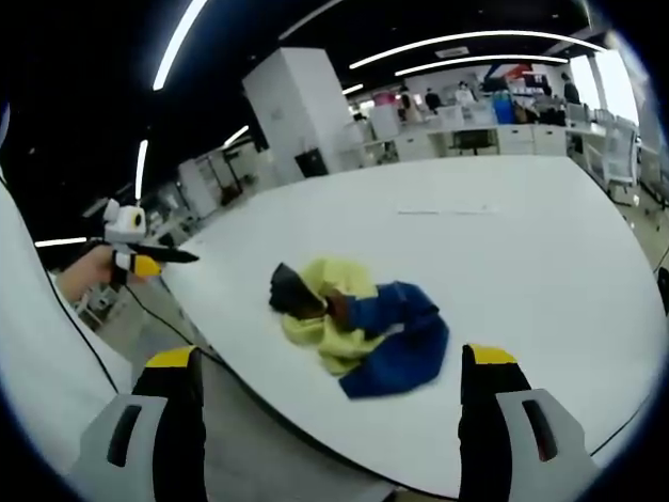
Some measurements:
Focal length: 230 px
Relative to the camera, the spot at (320, 190) sits at a depth of one hundred twenty-one centimetres.
The estimated distance from the spot at (364, 153) to the spot at (320, 190) is two hundred forty-seven centimetres.
The distance from the camera to the spot at (185, 193) comes out to five hundred thirty centimetres.
The spot at (364, 153) lies at roughly three hundred thirty centimetres from the camera.
